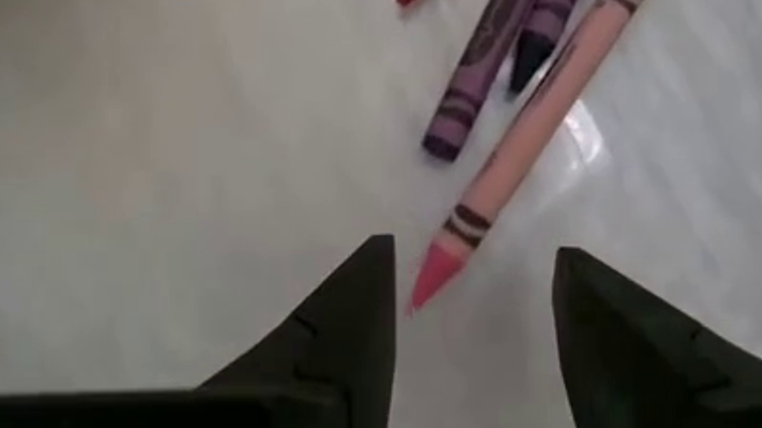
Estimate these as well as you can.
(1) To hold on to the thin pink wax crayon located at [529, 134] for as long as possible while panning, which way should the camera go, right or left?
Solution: right
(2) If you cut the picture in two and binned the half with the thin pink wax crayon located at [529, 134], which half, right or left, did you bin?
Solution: right
